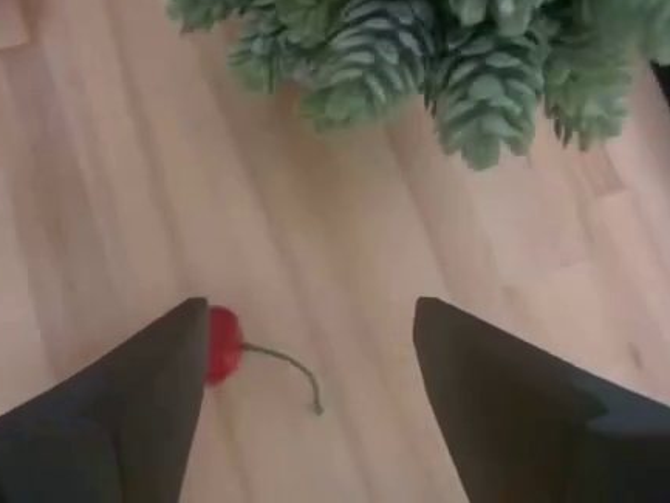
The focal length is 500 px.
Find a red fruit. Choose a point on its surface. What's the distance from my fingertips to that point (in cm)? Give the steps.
Where the fingertips would meet: at (319, 312), depth ≈ 10.9 cm
Red fruit: at (225, 327), depth ≈ 17.1 cm
Ahead = object depth − fingertip depth = 17.1 − 10.9 = 6.2 cm
Right of the fingertips ≈ -2.6 cm
Down from the fingertips ≈ 1.6 cm
Straight-line distance = √(ahead² + right² + down²) = √(6.2² + (-2.6)² + 1.6²) = 6.9 cm
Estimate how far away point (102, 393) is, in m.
0.064
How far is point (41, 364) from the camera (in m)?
0.164
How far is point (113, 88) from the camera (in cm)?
18.3
